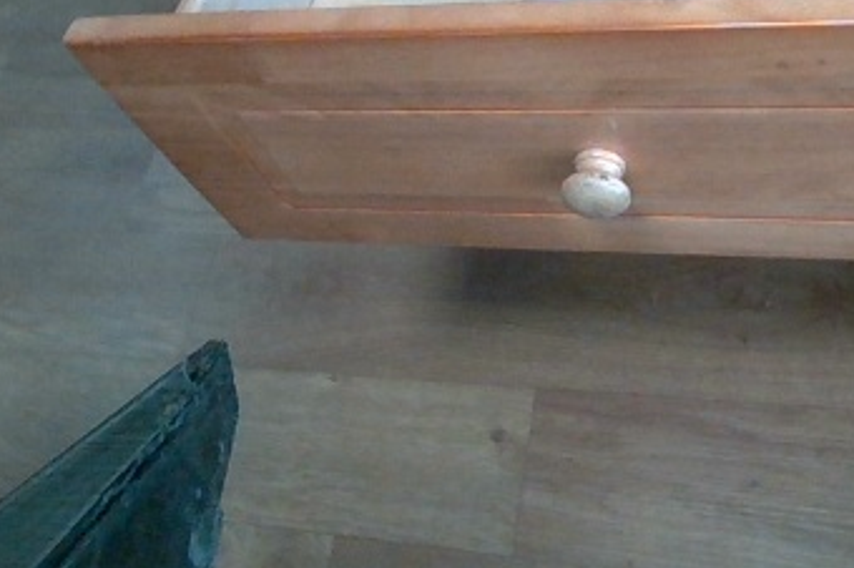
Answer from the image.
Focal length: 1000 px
**Question:** Moving forward 10 centimetres along where it's aimed, does the hand stay short of the round knob at (601,187)?
**Answer:** Yep.

